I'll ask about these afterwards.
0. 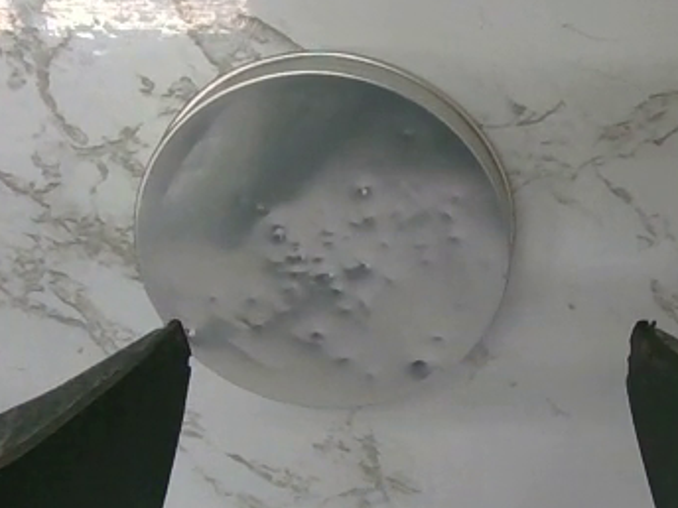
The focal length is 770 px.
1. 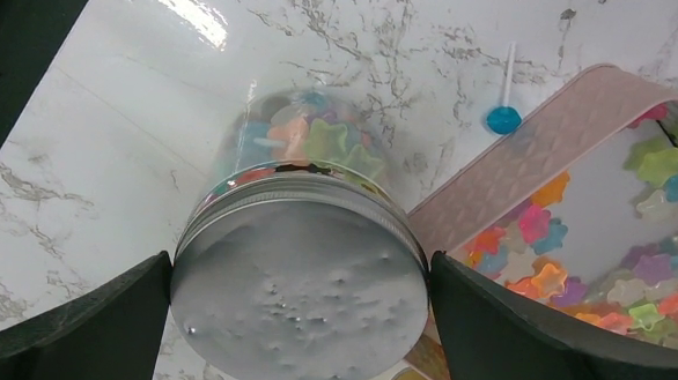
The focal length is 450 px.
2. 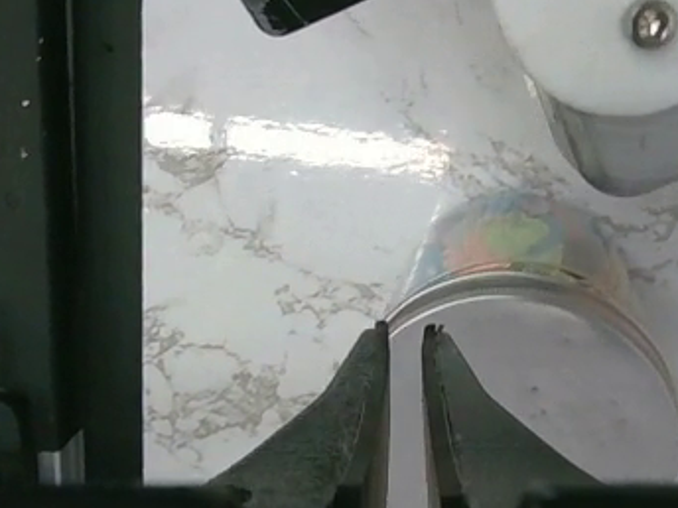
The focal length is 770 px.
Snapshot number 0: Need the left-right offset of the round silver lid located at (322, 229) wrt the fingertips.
Left by 1.9 centimetres
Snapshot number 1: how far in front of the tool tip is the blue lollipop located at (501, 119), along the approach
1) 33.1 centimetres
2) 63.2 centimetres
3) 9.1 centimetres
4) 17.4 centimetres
3)
